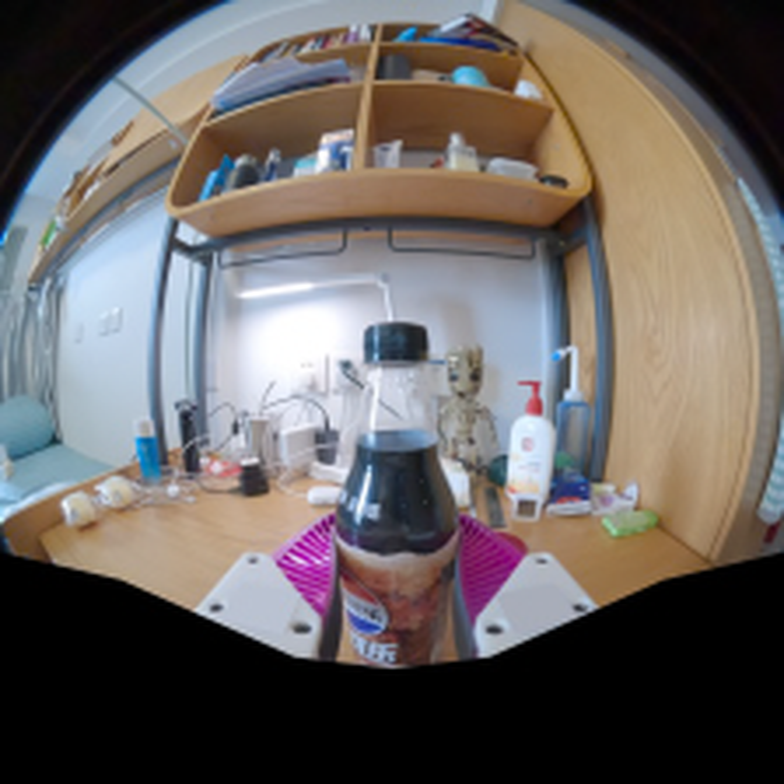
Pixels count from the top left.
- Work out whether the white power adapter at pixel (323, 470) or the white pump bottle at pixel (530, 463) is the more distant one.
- When the white power adapter at pixel (323, 470) and the white pump bottle at pixel (530, 463) are compared by camera distance, the farther is the white power adapter.
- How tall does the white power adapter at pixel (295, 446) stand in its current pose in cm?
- In this pose, the height of the white power adapter at pixel (295, 446) is 10 centimetres.
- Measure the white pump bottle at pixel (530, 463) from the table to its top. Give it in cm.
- The white pump bottle at pixel (530, 463) stands 15 centimetres high.
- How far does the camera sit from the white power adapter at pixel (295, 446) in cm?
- The distance between the camera and the white power adapter at pixel (295, 446) comes out to 56 centimetres.
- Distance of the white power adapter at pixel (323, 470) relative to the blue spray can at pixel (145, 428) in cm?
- Taking depth into account, the blue spray can at pixel (145, 428) and the white power adapter at pixel (323, 470) are 36 centimetres apart.
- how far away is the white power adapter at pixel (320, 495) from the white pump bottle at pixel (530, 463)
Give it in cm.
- The segment joining the white pump bottle at pixel (530, 463) and the white power adapter at pixel (320, 495) has a length of 33 centimetres.
